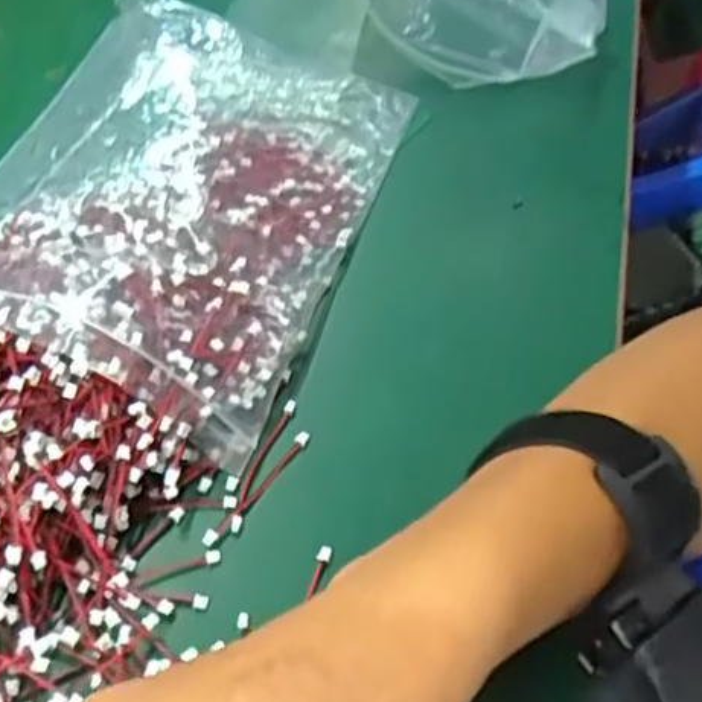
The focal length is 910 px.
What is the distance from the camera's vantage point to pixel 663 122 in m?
1.174

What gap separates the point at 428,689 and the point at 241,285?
0.620 feet

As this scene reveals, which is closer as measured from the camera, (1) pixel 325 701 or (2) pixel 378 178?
(1) pixel 325 701

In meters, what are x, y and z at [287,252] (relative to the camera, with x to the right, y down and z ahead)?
(-0.029, -0.046, 0.413)

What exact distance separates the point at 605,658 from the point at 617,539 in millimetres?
43

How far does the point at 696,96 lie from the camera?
117.8 centimetres

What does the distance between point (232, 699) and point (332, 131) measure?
334mm

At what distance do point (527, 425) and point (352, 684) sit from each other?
4.49 inches

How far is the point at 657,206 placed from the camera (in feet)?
2.814

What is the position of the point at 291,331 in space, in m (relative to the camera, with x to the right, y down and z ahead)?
(-0.024, -0.009, 0.378)

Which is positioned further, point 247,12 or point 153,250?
point 247,12

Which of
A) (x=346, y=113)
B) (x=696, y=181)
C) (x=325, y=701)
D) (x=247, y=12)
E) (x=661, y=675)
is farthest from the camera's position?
(x=696, y=181)

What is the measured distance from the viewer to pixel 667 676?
0.258 m

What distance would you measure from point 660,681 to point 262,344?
0.186 m

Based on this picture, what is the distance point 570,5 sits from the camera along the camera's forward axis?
515mm

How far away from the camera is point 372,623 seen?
0.222 meters

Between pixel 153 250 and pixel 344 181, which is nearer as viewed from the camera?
pixel 153 250

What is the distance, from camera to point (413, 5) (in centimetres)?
50.3

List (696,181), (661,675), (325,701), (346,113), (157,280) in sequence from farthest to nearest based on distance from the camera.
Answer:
(696,181), (346,113), (157,280), (661,675), (325,701)

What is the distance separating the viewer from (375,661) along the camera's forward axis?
214mm

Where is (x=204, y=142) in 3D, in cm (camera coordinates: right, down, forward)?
(-7.1, -10.2, 44.1)

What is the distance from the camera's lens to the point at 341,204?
0.433 meters

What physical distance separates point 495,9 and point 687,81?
2.767 feet
